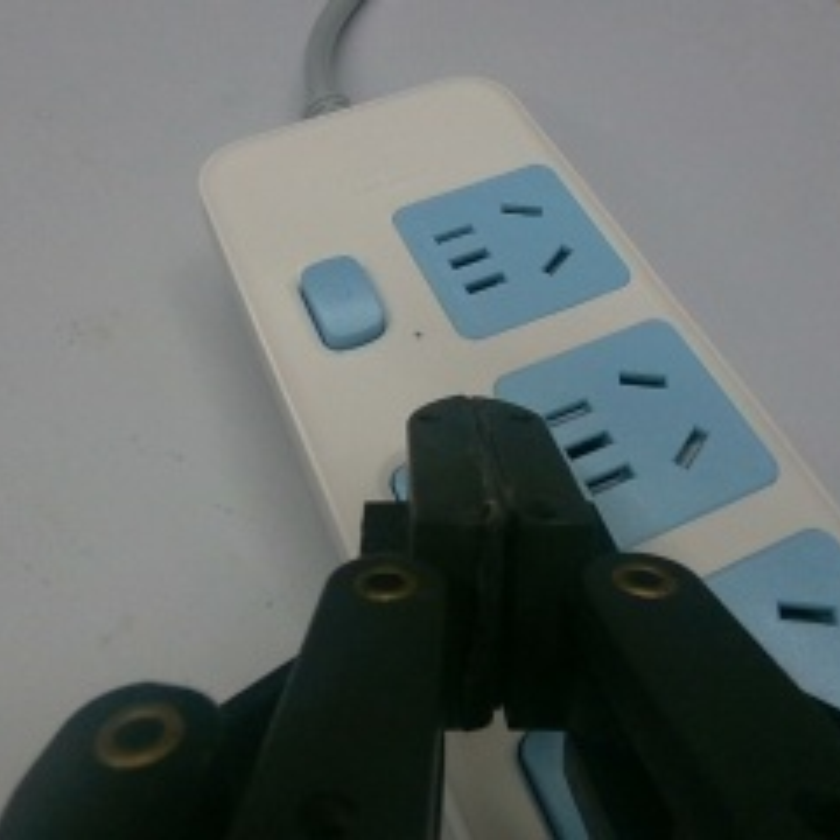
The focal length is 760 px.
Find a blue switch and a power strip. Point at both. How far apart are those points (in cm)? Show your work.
Blue switch: pixel (337, 288), depth ≈ 13.1 cm
Power strip: pixel (442, 271), depth ≈ 13.6 cm
Gap across the image ≈ 1.9 cm
Depth gap = 13.6 − 13.1 = 0.5 cm
Straight-line distance = √(gap across the image² + depth gap²) = √(1.9² + 0.5²) = 2.0 cm
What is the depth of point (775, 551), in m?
0.108
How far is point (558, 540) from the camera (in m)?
0.074
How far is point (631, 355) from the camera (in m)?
0.125
